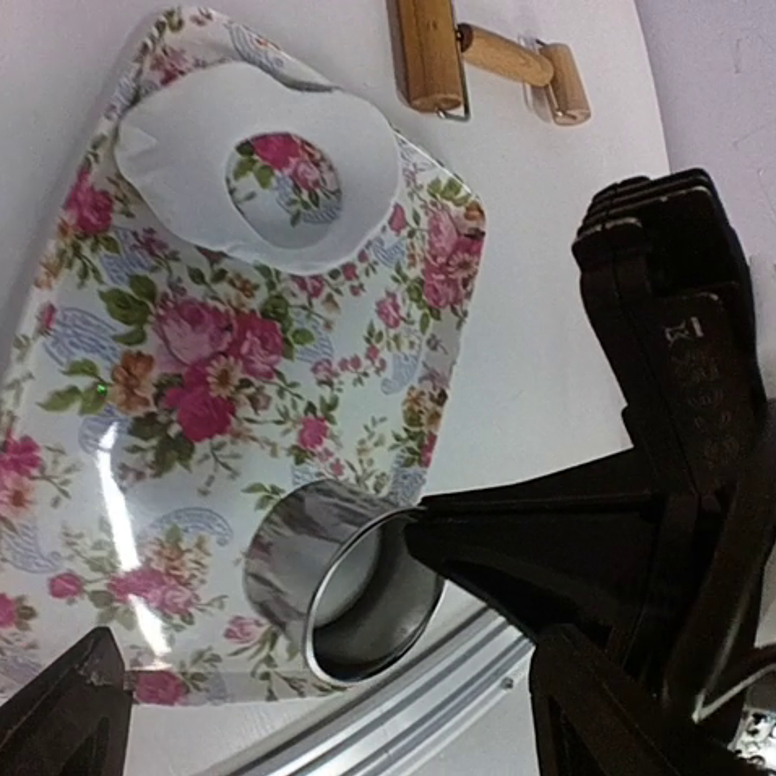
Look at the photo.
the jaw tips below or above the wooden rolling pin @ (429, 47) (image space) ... Below
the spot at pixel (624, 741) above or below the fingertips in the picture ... Below
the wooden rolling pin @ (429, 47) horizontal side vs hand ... Right
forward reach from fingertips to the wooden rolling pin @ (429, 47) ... 253 millimeters
